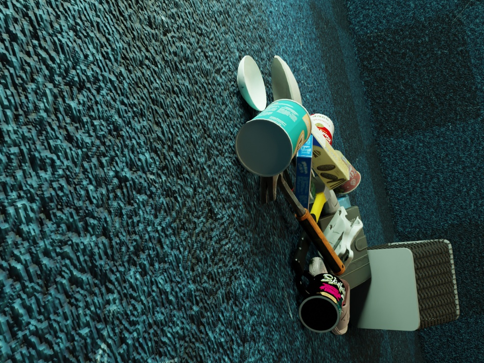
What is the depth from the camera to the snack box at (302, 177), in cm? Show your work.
Edges: (310, 135), (306, 209)
Actual size parallel to the image plane ≈ 16.0 cm
Apparent size = √((310 − 306)² + (209 − 135)²) = 74 px
Focal length ≈ 460 px
Distance = focal length × actual size ÷ apparent size = 460 × 16.0 ÷ 74 = 99.5 cm
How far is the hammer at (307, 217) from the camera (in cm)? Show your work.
Edges: (271, 176), (338, 275)
Actual size parallel to the image plane ≈ 24.2 cm
Apparent size = √((338 − 271)² + (275 − 176)²) = 120 px
Distance = focal length × actual size ÷ apparent size = 460 × 24.2 ÷ 120 = 92.8 cm
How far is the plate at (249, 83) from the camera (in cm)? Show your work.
Edges: (244, 56), (261, 111)
Actual size parallel to the image plane ≈ 10.8 cm
Apparent size = √((261 − 244)² + (111 − 56)²) = 58 px
Distance = focal length × actual size ÷ apparent size = 460 × 10.8 ÷ 58 = 85.7 cm
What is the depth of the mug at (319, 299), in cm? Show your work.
Edges: (322, 273), (322, 332)
Actual size parallel to the image plane ≈ 12.1 cm
Apparent size = 332 − 273 = 59 px
Distance = focal length × actual size ÷ apparent size = 460 × 12.1 ÷ 59 = 94.3 cm
